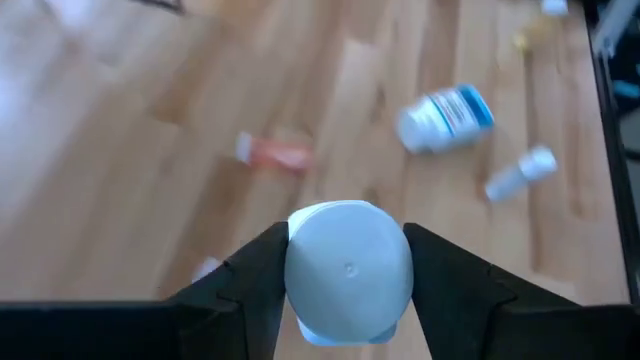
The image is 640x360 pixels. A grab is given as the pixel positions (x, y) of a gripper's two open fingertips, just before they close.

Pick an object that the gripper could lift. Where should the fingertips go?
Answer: [[509, 156], [533, 193]]

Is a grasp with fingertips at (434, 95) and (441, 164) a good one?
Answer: Yes

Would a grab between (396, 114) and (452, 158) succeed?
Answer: Yes

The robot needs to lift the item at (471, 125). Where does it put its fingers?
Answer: [[422, 97], [455, 163]]

